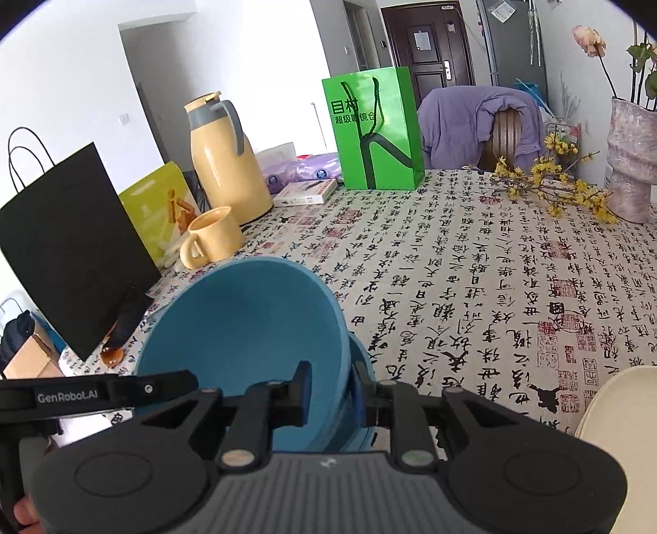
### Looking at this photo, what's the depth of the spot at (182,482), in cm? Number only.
4.5

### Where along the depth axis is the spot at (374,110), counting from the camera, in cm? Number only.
52.5

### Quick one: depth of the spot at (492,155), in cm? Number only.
96.0

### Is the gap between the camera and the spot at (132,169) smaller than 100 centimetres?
nope

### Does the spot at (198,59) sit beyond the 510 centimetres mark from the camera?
nope

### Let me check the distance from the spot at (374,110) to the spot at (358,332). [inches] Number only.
17.9

